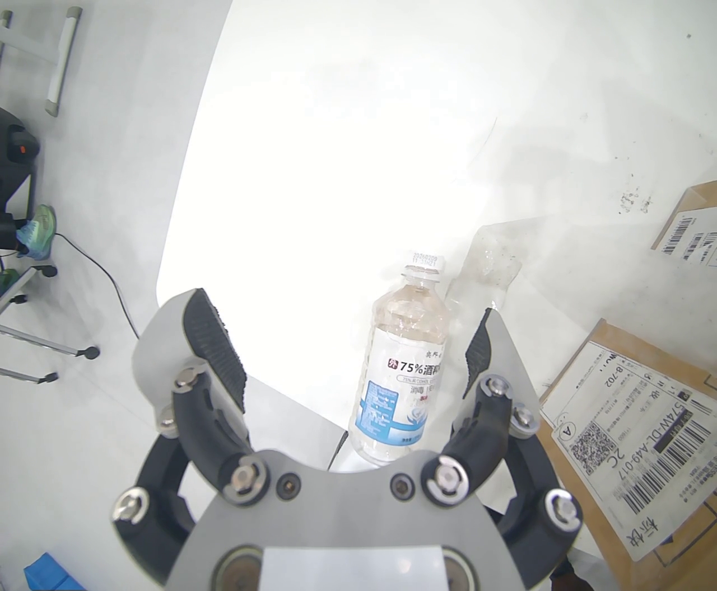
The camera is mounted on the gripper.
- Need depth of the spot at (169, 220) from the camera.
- 101.3 cm from the camera.
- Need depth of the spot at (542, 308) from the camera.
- 22.7 cm from the camera.
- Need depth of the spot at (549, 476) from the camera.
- 7.3 cm from the camera.
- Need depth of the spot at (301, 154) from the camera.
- 25.3 cm from the camera.
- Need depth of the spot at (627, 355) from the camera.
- 17.4 cm from the camera.
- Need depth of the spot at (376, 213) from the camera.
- 24.6 cm from the camera.
